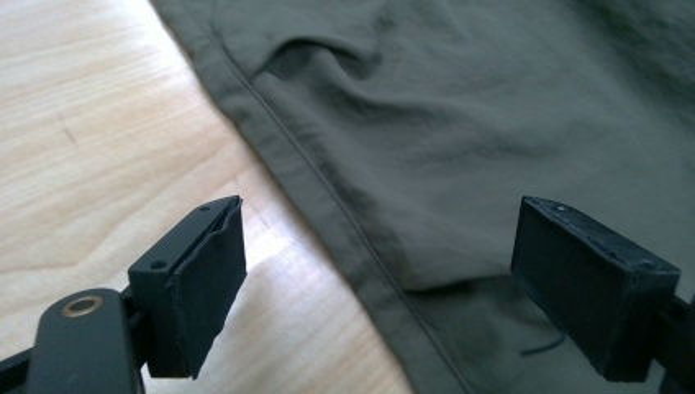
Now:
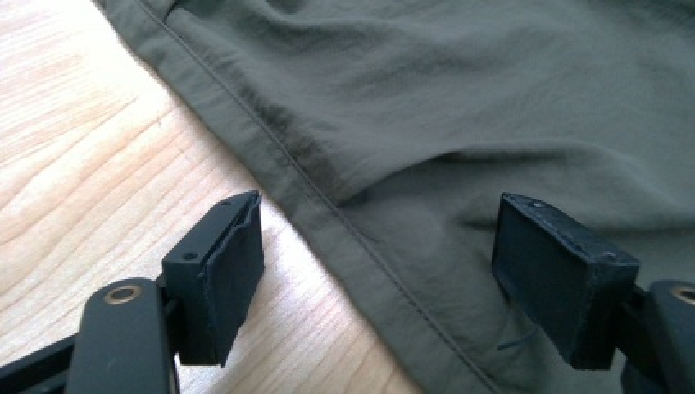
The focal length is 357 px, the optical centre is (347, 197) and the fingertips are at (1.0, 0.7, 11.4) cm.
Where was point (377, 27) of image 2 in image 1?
[446, 109]
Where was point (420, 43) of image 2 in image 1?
[485, 130]
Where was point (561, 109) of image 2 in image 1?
[611, 206]
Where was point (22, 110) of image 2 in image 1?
[110, 153]
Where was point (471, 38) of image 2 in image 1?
[531, 127]
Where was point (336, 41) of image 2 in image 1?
[407, 118]
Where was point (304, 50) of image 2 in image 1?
[375, 121]
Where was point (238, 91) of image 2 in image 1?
[318, 164]
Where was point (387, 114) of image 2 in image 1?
[448, 194]
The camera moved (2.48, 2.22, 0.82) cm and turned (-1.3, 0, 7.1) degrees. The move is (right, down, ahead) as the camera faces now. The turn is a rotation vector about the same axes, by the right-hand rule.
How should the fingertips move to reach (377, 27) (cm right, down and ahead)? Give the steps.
In image 1: (446, 109)
Lens distortion: small
Corrected for the turn = (446, 109) rotated by (1.3, 0, -7.1) degrees = (434, 89)
Parallax in y = 89 - 27 = 62 px
Pixels from centre = 89 - 197 = -108 px
Depth = (focal length × move down - pixels from centre × move ahead) / parallax = (357 × 2.22 - (-108) × 0.82) / 62 = (792.54 - (-88.56)) / 62 = 881.1 / 62 = 14.2 cm
Right of the camera = (x - centre x) × depth / focal length = (377 - 347) × 14.2 / 357 = 1.2 cm
Down from the camera = (y - centre y) × depth / focal length = (27 - 197) × 14.2 / 357 = -6.8 cm
From the fingertips = (right, down, depth) - fingertips = (1.2, -6.8, 14.2) - (1.0, 0.7, 11.4) = (0.2, -7.5, 2.8) cm
Is that point where the fingertips would close? no
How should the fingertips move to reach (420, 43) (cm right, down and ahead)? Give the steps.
In image 1: (485, 130)
Lens distortion: small
Corrected for the turn = (485, 130) rotated by (1.3, 0, -7.1) degrees = (476, 105)
Parallax in y = 105 - 43 = 62 px
Pixels from centre = 105 - 197 = -92 px
Depth = (focal length × move down - pixels from centre × move ahead) / parallax = (357 × 2.22 - (-92) × 0.82) / 62 = (792.54 - (-75.44)) / 62 = 867.98 / 62 = 14.0 cm
Right of the camera = (x - centre x) × depth / focal length = (420 - 347) × 14.0 / 357 = 2.9 cm
Down from the camera = (y - centre y) × depth / focal length = (43 - 197) × 14.0 / 357 = -6.0 cm
From the fingertips = (right, down, depth) - fingertips = (2.9, -6.0, 14.0) - (1.0, 0.7, 11.4) = (1.9, -6.7, 2.6) cm
Is that point where the fingertips would close? no
